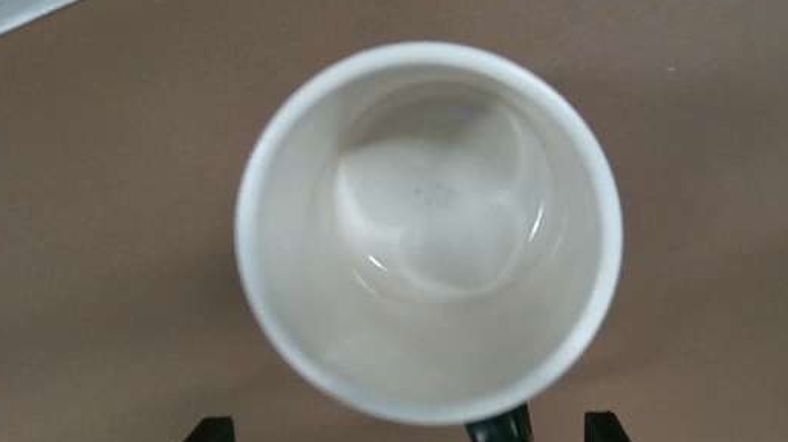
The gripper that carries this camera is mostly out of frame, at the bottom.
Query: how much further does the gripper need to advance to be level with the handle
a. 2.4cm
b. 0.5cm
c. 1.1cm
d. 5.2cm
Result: a
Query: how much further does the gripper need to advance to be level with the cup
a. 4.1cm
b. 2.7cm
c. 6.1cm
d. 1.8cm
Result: c
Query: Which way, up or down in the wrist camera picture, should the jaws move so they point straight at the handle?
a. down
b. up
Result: a
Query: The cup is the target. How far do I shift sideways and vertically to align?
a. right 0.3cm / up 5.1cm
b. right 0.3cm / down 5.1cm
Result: a
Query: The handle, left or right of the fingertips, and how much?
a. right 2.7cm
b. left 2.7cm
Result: a
